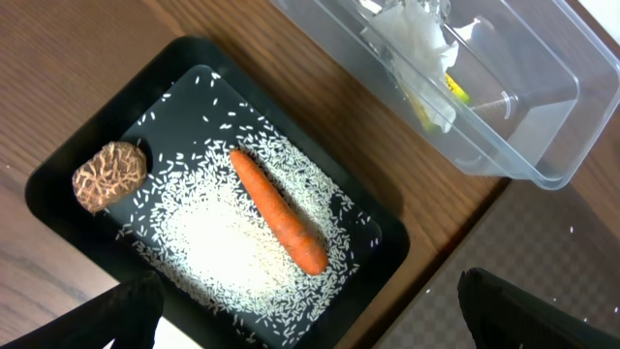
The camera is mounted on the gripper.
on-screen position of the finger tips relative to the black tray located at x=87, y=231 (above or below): below
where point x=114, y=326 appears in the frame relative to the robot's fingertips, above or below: below
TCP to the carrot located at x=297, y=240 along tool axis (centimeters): 15.3
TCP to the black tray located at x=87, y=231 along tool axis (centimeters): 14.6
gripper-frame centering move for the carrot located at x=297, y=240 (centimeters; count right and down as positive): (-1.1, 10.2)
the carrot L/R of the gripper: left
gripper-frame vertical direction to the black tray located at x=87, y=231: down
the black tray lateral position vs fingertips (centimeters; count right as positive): -19.0
